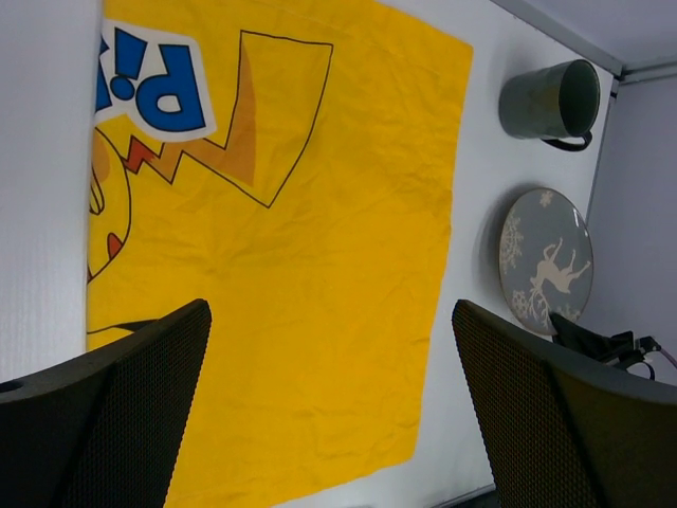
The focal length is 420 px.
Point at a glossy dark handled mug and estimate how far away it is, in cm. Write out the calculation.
Location: (551, 105)
Edges: (503, 89), (598, 110)
Size in the image = √((598 − 503)² + (110 − 89)²) = 97 px
True size ≈ 12.1 cm
Distance from the camera = focal length × true size ÷ size in the image = 420 × 12.1 ÷ 97 = 52.4 cm
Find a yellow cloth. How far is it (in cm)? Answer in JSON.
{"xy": [290, 205], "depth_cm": 40.2}
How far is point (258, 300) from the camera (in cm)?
40.2
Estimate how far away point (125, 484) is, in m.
0.089
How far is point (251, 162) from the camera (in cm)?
37.6
